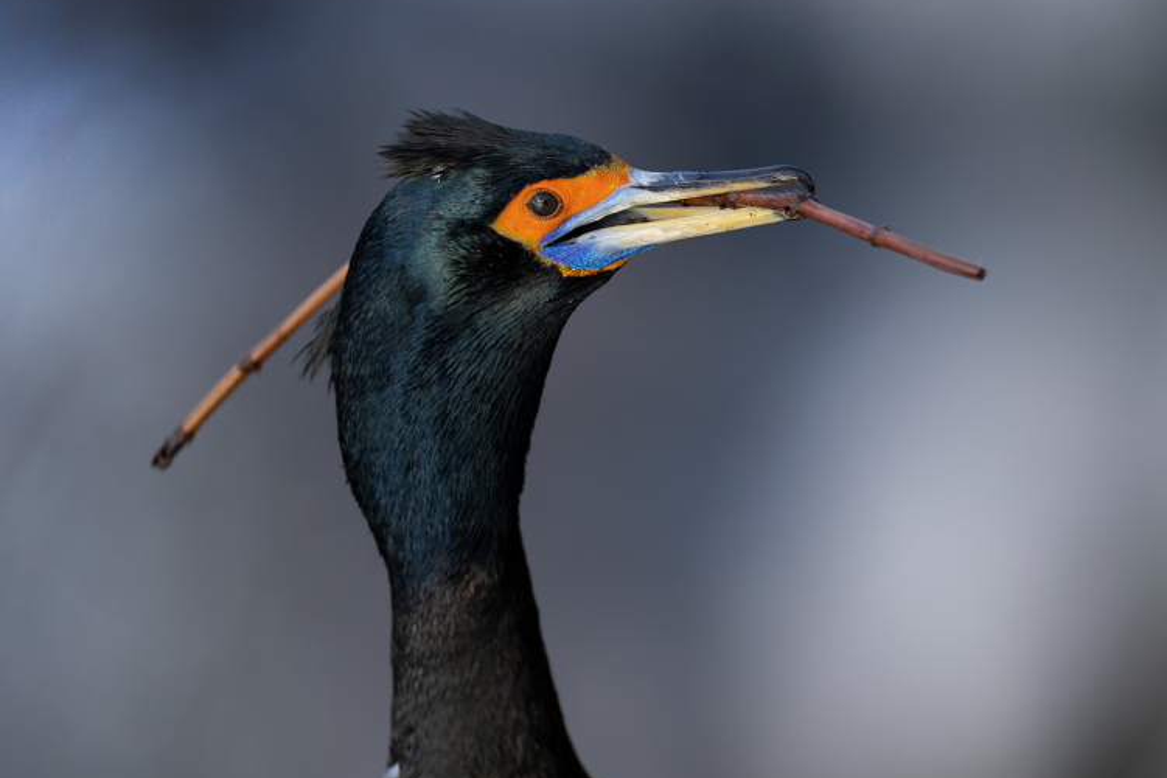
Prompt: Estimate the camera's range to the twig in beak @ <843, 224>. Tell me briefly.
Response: The twig in beak @ <843, 224> appears at a camera distance of 505 millimetres.

